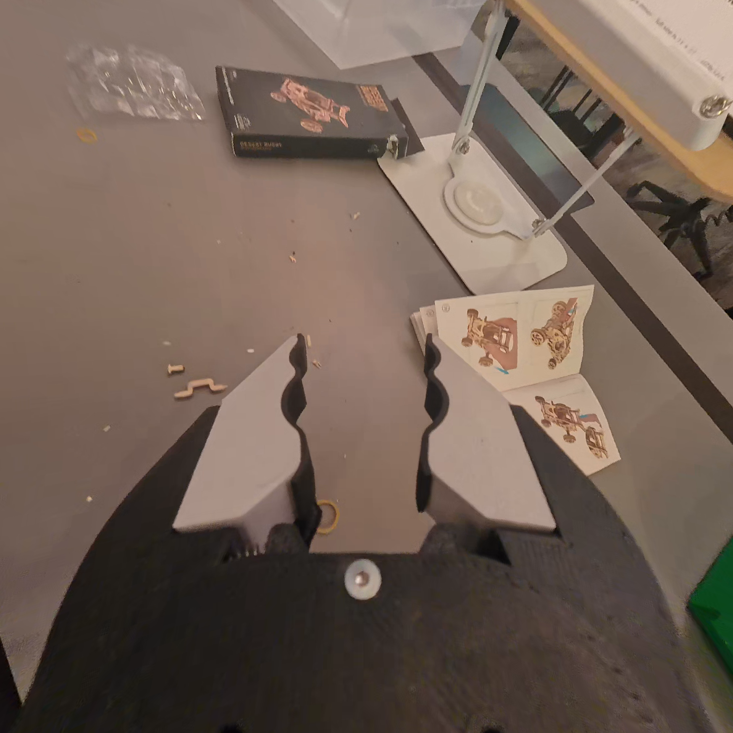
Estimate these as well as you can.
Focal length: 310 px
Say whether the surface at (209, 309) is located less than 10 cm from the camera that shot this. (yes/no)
no
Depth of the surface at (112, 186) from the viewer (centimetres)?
25.2 cm
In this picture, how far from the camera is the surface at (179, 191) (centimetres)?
26.8 cm
